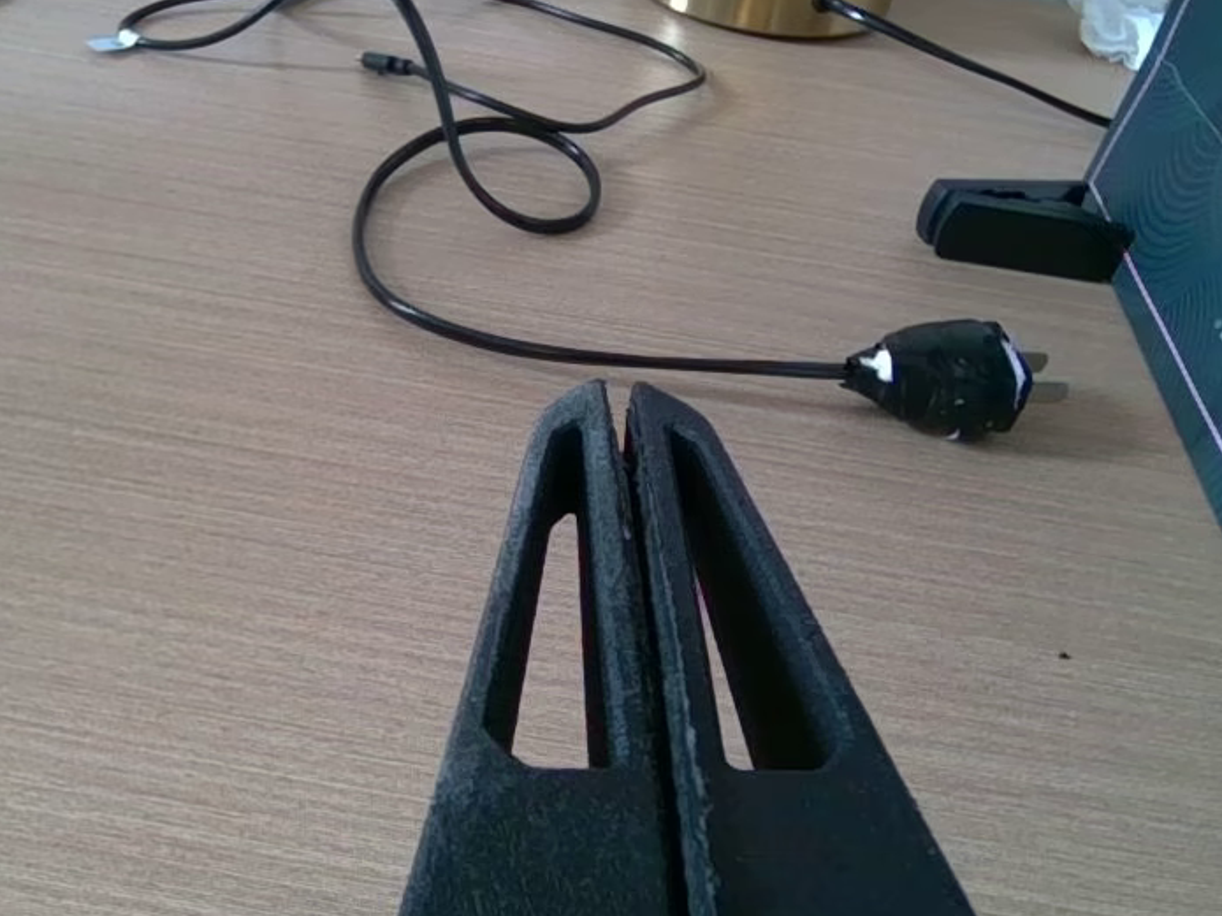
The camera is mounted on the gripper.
Do you know how wide the plug at (945,373) is? Use inches. Answer: 1.3 in
How long is the plug at (945,373) from one end to the other? Use inches. Answer: 2.0 in
